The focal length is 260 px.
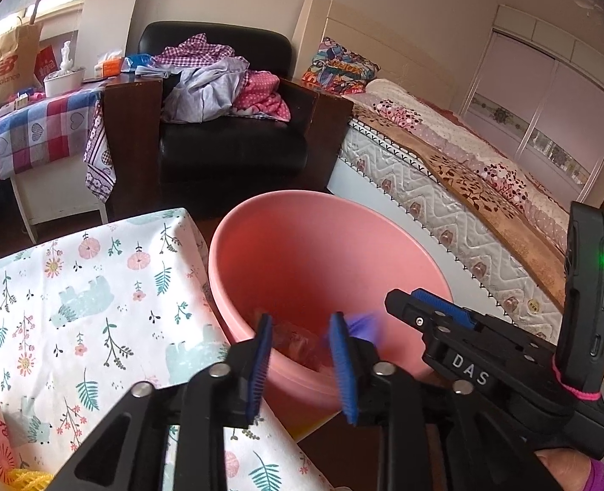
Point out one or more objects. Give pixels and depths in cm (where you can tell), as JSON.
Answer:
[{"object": "black armchair", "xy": [232, 147], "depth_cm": 82.6}, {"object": "checked-cloth table", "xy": [29, 124]}, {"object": "floral-cloth table", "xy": [71, 307]}, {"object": "pink plastic basin", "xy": [305, 238], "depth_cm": 30.9}, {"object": "bed", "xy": [476, 171], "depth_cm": 84.2}]

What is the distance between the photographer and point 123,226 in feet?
0.698

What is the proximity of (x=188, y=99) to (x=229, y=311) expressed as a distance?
2.806 ft

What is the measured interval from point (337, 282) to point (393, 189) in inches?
27.32

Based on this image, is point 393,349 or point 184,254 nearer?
point 184,254

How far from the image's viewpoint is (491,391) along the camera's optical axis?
0.241 ft

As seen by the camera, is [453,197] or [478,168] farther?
[478,168]

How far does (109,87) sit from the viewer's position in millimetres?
480

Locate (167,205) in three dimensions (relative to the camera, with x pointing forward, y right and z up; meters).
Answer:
(0.828, -0.471, 0.143)

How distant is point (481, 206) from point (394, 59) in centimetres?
150.5

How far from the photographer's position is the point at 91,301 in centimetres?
16.0

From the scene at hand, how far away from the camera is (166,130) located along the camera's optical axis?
0.705m

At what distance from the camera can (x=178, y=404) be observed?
0.064m

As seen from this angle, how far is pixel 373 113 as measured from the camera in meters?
1.077

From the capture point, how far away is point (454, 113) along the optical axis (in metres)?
1.764

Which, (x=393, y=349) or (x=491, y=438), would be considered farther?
(x=393, y=349)

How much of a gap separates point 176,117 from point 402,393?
94.8 cm

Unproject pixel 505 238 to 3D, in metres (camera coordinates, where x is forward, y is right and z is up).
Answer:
(0.590, 0.587, 0.028)
